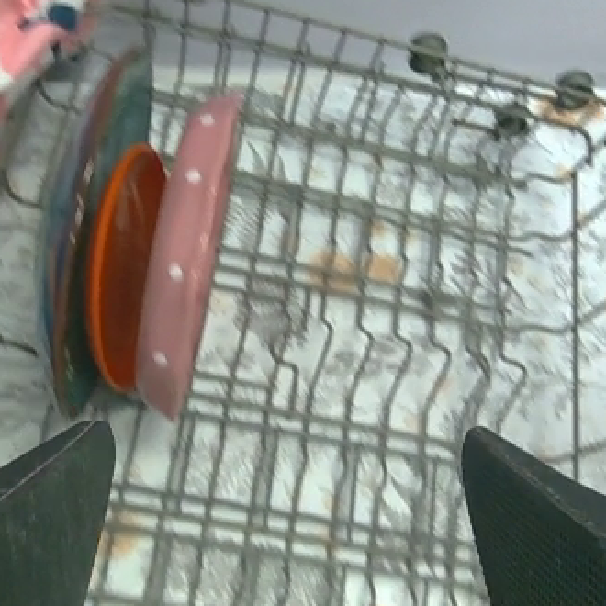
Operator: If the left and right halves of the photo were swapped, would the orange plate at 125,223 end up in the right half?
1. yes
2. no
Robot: 1
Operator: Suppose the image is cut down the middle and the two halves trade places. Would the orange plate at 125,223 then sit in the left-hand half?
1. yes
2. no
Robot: 2
